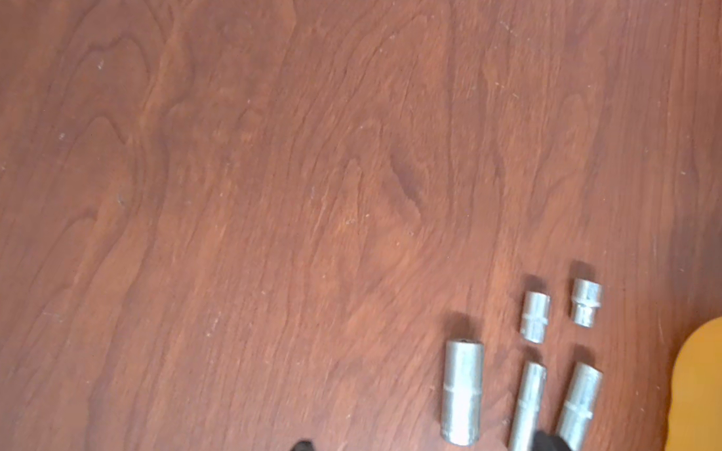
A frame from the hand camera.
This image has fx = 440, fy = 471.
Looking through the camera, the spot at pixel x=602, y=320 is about 23.7 centimetres away.
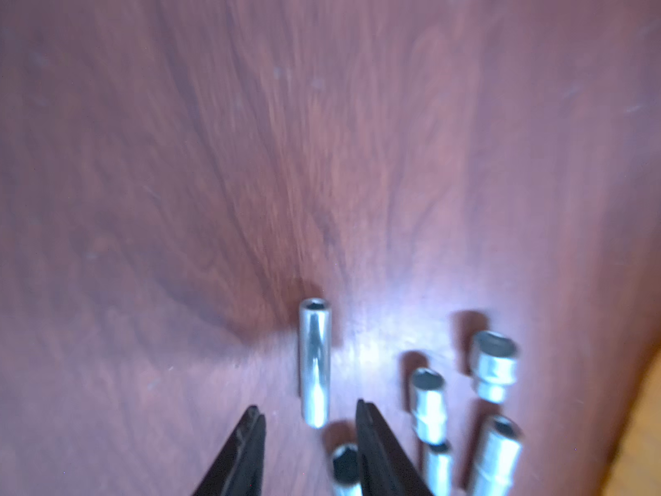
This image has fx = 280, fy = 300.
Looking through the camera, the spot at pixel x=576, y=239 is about 11.9 centimetres away.
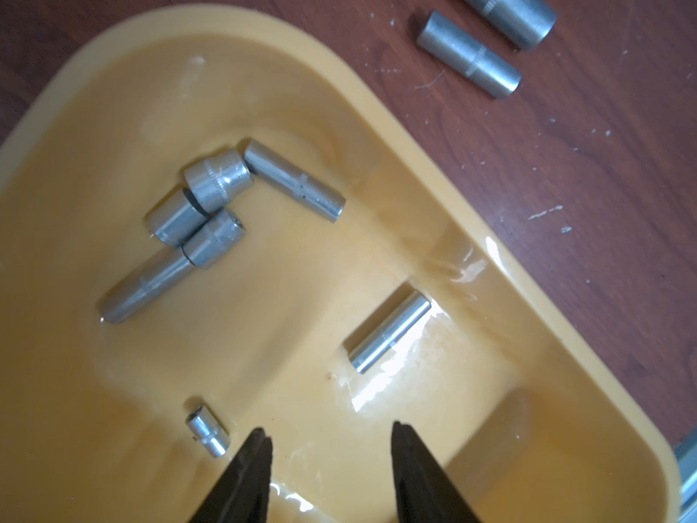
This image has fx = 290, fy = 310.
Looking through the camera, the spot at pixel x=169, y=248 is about 13.2 centimetres away.
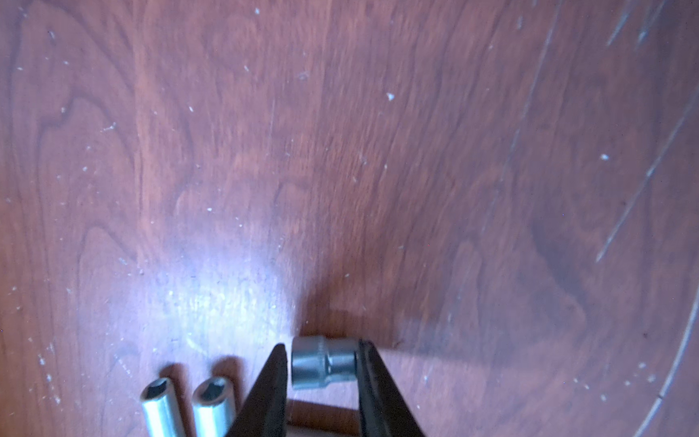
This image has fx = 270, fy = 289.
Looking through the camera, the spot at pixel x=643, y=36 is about 8.0 centimetres away.
